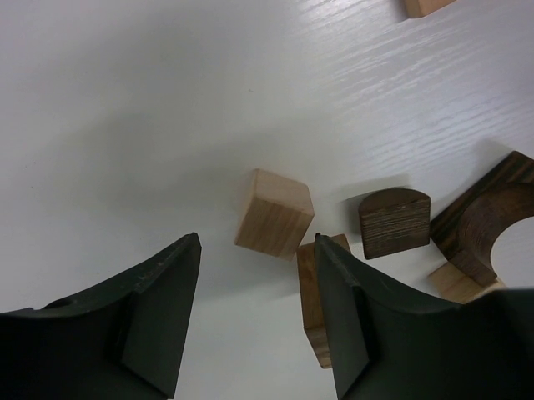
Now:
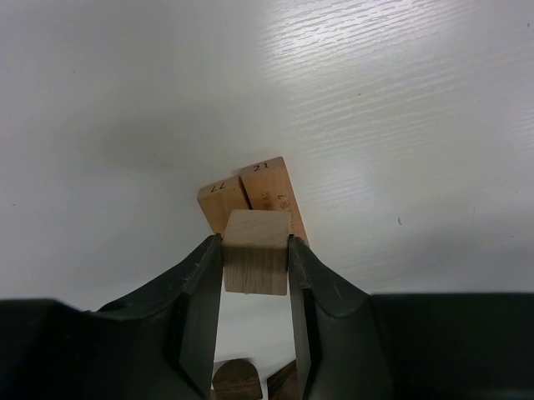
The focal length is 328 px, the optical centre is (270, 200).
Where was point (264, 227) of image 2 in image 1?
moved
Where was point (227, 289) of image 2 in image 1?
moved
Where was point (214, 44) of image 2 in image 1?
out of view
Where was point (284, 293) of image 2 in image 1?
moved
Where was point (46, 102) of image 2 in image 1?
out of view
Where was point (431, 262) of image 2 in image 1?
out of view
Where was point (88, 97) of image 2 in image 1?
out of view
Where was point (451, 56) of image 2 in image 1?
out of view
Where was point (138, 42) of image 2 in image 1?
out of view
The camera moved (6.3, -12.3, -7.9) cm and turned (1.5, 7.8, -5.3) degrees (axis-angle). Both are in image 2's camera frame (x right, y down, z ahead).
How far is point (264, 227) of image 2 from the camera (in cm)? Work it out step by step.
Match in image 1: it moved, so can't triangulate
Depth by eye ≈ 14.5 cm
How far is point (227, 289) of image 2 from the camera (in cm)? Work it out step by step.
Match in image 1: it moved, so can't triangulate
Depth by eye ≈ 14.8 cm
